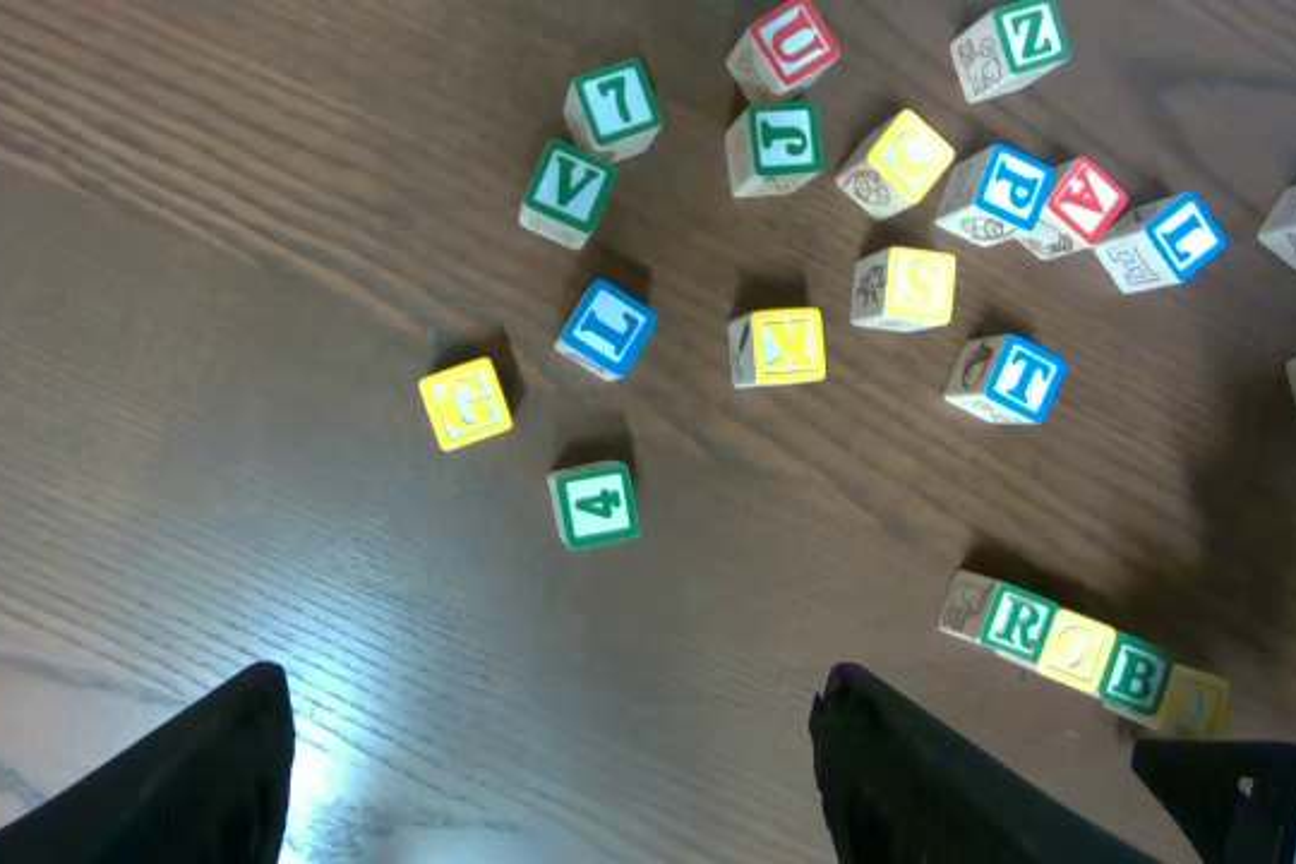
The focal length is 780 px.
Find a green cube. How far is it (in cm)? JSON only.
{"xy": [594, 500], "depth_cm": 31.4}
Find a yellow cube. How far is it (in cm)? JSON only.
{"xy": [1078, 649], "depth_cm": 33.6}
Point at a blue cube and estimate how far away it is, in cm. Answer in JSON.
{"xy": [608, 327], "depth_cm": 31.4}
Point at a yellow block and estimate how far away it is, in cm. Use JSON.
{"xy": [464, 406], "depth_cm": 30.9}
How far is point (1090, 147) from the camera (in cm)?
36.7
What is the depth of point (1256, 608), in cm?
37.9
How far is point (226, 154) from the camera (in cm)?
32.8
